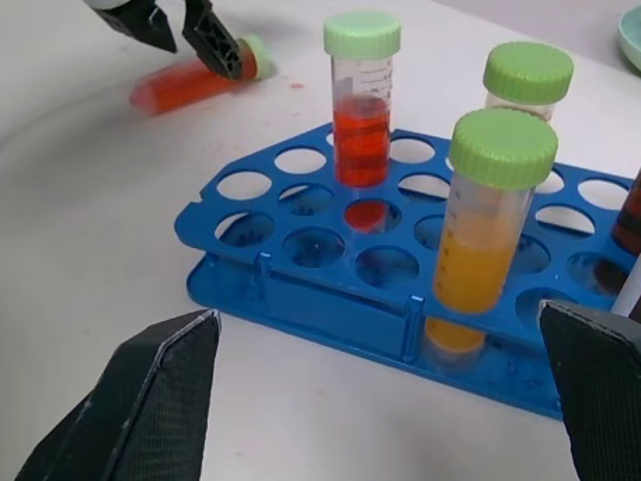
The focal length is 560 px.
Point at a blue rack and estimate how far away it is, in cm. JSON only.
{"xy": [285, 265], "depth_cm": 24.0}
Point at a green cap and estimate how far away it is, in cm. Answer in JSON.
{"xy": [530, 73], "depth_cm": 21.3}
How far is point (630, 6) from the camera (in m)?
0.576
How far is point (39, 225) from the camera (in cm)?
32.4
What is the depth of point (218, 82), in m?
0.430
